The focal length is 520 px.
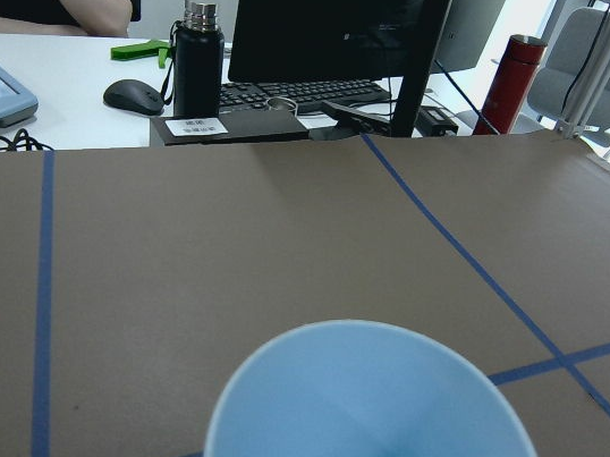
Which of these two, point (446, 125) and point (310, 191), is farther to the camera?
point (446, 125)

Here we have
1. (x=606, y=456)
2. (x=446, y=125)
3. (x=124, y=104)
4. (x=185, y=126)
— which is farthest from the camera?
(x=446, y=125)

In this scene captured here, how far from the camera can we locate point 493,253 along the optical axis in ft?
1.832

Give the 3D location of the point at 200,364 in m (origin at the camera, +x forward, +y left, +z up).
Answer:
(0.384, 0.076, -0.099)

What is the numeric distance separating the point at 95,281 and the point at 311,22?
0.482 meters

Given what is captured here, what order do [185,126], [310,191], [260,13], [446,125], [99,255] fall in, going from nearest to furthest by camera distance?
1. [99,255]
2. [310,191]
3. [260,13]
4. [185,126]
5. [446,125]

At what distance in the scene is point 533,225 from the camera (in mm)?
619

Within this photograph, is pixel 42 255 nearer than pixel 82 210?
Yes

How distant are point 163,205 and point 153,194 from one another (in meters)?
0.023

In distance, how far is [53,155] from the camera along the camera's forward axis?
0.568m

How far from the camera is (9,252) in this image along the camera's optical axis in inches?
17.41

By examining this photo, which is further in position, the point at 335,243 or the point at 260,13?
the point at 260,13

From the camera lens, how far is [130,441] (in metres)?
0.329

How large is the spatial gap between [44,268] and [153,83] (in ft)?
2.134

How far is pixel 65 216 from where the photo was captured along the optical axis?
1.614 feet

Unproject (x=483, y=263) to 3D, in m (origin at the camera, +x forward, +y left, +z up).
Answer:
(0.541, -0.184, -0.036)

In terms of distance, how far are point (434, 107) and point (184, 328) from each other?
0.807 meters

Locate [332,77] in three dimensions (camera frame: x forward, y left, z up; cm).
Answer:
(81.0, -4.3, 23.6)

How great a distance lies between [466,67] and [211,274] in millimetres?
737

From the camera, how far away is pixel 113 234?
483 millimetres

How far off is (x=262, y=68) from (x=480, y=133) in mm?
431

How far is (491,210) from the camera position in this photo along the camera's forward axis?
2.068ft

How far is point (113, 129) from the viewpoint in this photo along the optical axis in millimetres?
823
